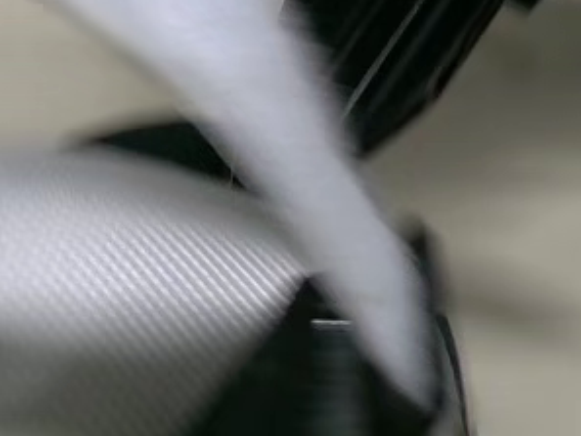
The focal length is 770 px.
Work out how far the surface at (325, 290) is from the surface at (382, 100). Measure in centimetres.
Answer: 5.6 cm
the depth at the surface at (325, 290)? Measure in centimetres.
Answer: 8.1 cm
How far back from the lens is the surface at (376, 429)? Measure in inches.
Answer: 3.1 in
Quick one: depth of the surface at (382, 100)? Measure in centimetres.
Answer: 12.8 cm
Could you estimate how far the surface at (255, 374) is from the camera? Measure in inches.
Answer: 2.8 in
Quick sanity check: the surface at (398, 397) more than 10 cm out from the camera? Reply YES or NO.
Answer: NO
